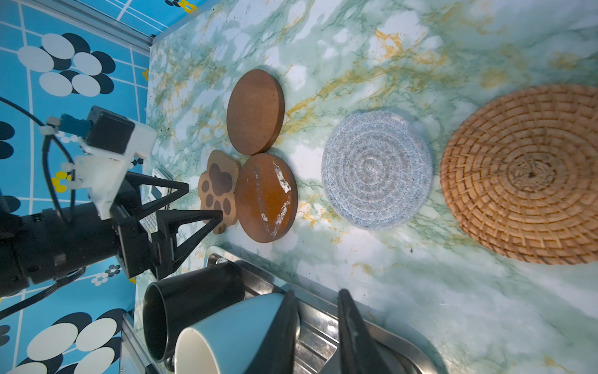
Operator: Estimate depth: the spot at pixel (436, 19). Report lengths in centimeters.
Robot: 17.3
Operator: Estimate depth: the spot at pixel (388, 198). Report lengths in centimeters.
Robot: 18.6
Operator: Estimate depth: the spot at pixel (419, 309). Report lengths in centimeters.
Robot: 17.6
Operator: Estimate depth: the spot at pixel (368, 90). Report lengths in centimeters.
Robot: 20.4
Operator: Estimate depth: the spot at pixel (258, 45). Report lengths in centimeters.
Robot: 29.7
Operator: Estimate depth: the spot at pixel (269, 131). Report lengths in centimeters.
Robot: 26.4
